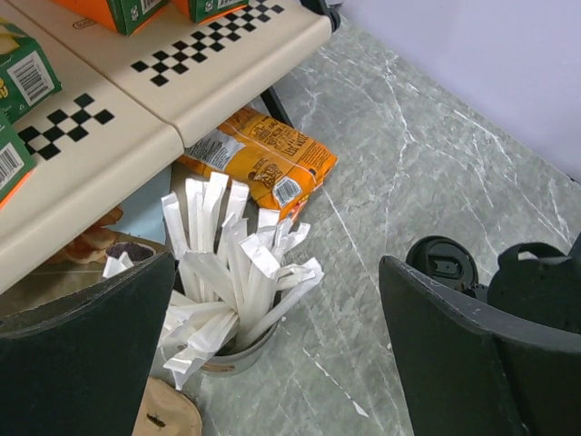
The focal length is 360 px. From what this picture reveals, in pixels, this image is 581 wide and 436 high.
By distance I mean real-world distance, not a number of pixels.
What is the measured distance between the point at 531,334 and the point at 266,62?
33.6 centimetres

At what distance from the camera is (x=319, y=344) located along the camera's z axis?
450mm

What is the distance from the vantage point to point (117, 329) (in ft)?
0.334

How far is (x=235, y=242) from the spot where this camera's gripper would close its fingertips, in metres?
0.118

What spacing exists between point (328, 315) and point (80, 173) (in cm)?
33.5

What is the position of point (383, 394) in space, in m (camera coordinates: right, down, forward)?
(0.116, 0.214, 0.433)

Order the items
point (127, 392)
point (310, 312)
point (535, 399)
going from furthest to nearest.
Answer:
point (310, 312) > point (127, 392) > point (535, 399)

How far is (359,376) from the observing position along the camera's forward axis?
439 millimetres

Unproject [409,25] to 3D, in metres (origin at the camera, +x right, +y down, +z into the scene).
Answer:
(0.263, -0.424, 0.767)

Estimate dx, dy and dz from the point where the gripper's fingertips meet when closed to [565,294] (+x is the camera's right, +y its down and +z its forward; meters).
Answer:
(0.154, 0.022, 0.040)

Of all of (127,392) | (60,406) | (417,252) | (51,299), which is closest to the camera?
(60,406)

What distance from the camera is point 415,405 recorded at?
106 mm

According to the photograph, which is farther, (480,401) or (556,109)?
(556,109)

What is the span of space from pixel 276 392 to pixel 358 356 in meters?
0.112

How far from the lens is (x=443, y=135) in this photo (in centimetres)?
67.3

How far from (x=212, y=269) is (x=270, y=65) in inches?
8.19

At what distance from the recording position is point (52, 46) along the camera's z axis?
1.012ft

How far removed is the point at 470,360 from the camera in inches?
2.90

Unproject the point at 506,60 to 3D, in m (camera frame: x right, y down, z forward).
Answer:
(0.420, -0.309, 0.680)

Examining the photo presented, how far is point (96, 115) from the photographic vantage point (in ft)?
0.930

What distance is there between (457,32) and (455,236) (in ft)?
1.435

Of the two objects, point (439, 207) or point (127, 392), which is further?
point (439, 207)

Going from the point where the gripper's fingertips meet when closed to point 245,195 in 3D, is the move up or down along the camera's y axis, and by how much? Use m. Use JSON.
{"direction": "up", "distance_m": 0.038}

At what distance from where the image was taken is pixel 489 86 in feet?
2.388

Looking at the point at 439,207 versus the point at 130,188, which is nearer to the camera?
the point at 130,188

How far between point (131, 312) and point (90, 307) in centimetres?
2.2

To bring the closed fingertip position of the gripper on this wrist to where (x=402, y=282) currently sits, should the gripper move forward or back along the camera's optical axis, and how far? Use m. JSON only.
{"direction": "back", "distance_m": 0.031}
